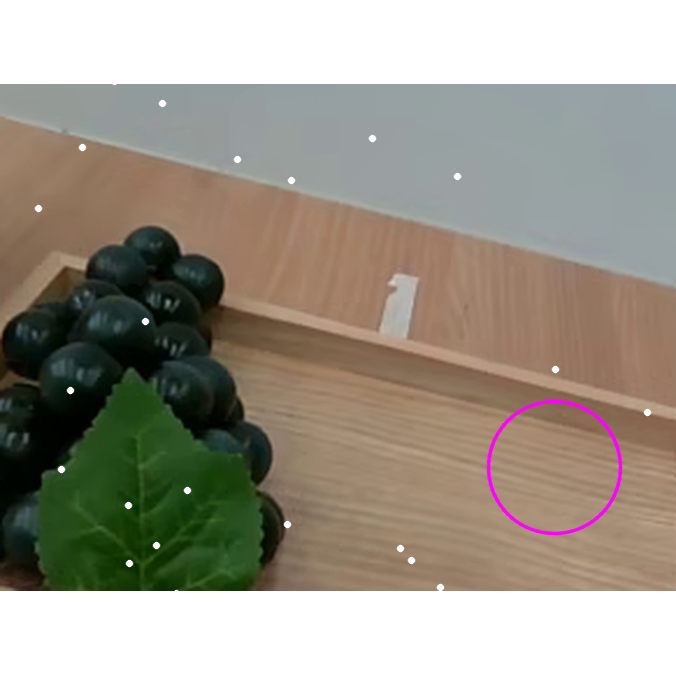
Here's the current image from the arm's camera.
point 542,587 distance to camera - 26.8 cm
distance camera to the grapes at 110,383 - 23.1 cm
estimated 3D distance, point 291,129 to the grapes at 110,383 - 26.7 cm
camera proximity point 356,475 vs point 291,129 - point 356,475
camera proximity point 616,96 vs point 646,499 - point 646,499
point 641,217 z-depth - 45.8 cm
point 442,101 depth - 44.8 cm
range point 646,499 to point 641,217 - 19.5 cm
